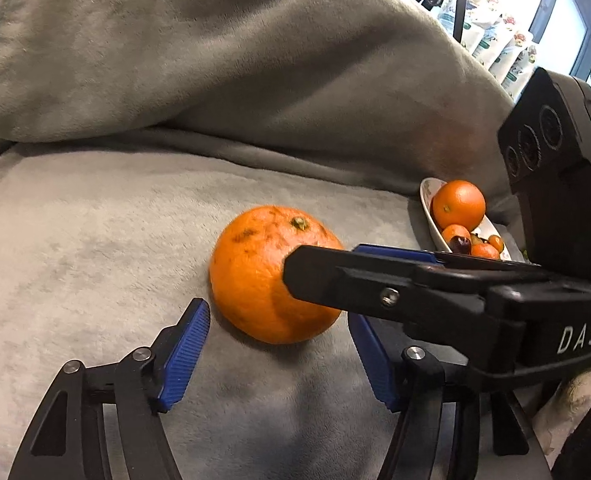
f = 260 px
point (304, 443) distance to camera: 0.102m
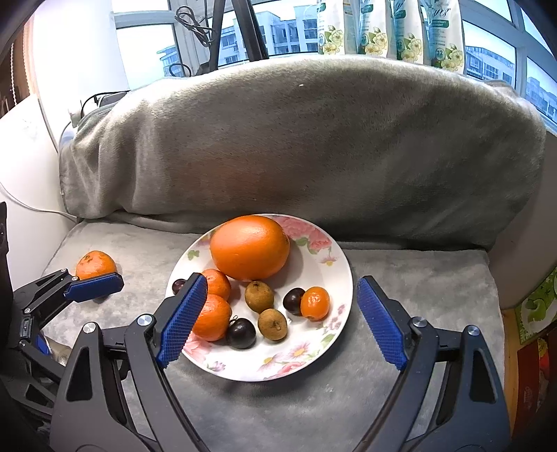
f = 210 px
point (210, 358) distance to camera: 0.141m
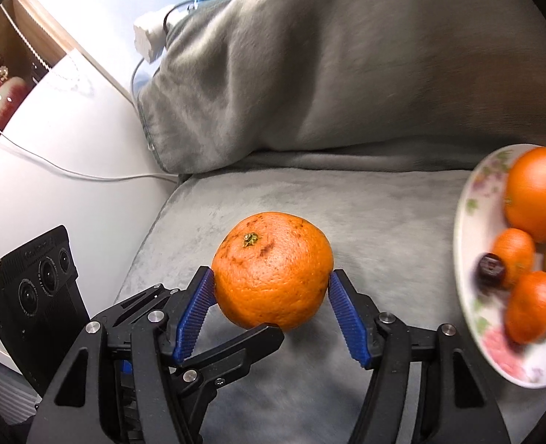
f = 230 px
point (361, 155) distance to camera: 0.213m
